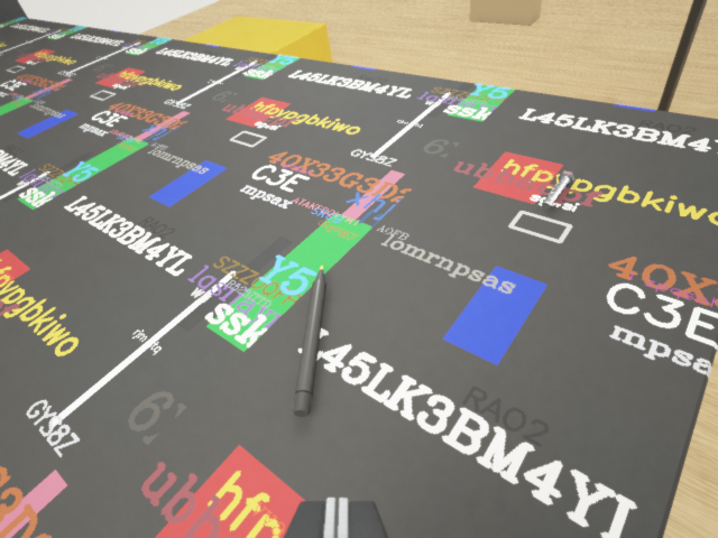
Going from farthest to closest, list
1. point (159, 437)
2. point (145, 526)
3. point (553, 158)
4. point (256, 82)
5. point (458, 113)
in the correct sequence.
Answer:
point (256, 82) > point (458, 113) > point (553, 158) > point (159, 437) > point (145, 526)

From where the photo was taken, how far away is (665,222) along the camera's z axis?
27.7 cm

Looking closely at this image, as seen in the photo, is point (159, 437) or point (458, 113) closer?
point (159, 437)

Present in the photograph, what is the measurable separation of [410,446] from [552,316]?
104 mm

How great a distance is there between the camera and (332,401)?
22.2 cm

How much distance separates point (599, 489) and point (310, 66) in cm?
52.5

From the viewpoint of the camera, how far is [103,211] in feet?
1.249

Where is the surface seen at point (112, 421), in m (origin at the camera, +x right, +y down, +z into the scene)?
(-0.127, 0.079, 0.232)

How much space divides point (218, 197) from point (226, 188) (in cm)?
1.3

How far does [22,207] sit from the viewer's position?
0.404 m

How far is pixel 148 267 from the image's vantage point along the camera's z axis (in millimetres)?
318

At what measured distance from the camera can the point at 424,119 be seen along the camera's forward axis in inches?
16.34

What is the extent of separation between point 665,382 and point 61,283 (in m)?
0.371

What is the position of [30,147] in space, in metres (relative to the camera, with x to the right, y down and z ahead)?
(-0.362, -0.134, 0.498)

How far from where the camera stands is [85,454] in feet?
0.726

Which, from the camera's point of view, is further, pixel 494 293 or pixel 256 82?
pixel 256 82

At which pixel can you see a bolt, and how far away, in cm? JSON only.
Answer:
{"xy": [558, 188], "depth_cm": 30.4}

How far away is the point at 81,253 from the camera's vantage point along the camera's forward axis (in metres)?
0.342

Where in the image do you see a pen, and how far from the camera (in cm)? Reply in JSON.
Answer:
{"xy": [310, 348], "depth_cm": 23.7}
